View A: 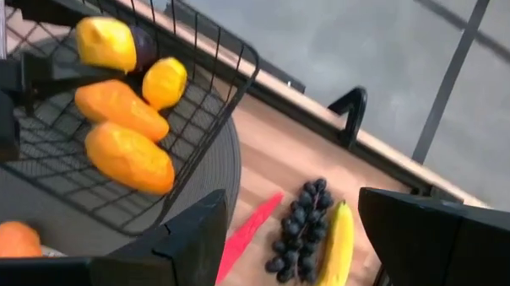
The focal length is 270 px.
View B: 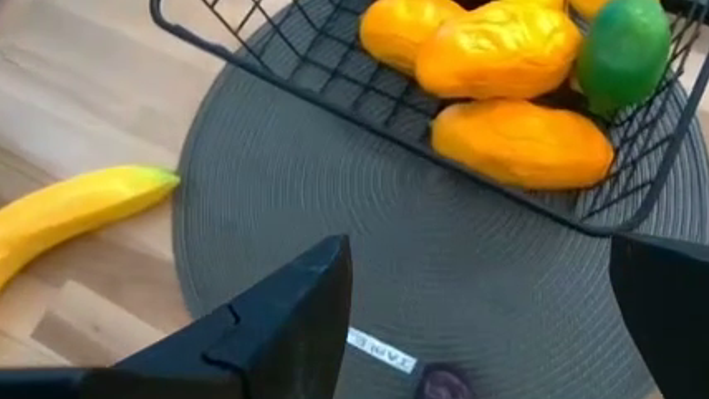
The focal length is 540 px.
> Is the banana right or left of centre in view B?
left
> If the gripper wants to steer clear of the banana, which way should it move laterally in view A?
left
